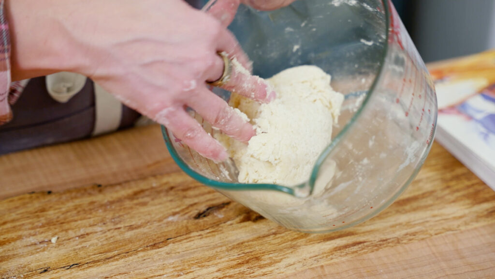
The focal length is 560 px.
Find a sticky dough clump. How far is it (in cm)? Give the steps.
Position in the image: (286, 128)
Edge pixels: (246, 182), (326, 73)
Span in the image = sqrt((326 - 246)**2 + (182 - 73)**2) = 135 px
True span ~ 12.5 cm
Distance = focal length * true span / span in the image = 560 * 12.5 / 135 = 51.9 cm
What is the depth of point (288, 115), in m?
0.524
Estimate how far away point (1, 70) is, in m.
0.452
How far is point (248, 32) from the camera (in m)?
0.584
